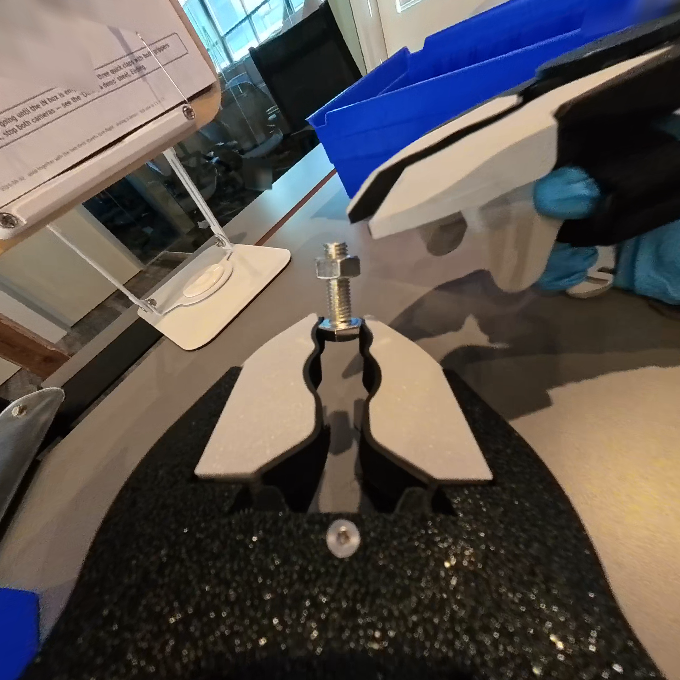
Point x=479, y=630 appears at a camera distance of 4cm.
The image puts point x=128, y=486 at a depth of 6cm.
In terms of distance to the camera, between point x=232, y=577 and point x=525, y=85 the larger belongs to point x=525, y=85.
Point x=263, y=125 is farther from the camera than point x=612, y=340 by 290cm.
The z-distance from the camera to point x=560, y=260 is 14cm.
